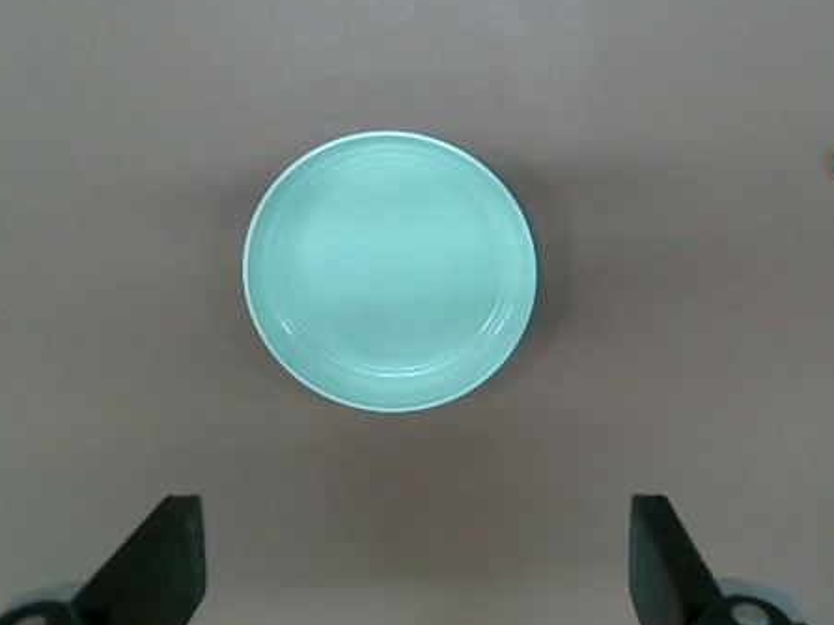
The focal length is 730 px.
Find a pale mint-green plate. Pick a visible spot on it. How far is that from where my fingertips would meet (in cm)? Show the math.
Where the fingertips would meet: pixel (419, 511), depth ≈ 16.4 cm
Pale mint-green plate: pixel (390, 265), depth ≈ 50.9 cm
Forward = object depth - fingertip depth = 50.9 - 16.4 = 34.5 cm
Right of the fingertips ≈ -4.1 cm
Down from the fingertips ≈ -4.2 cm
Total distance = √(forward² + right² + down²) = √(34.5² + (-4.1)² + (-4.2)²) = 35.0 cm
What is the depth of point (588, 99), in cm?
48.9
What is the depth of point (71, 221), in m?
0.500
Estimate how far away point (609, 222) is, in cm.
50.9
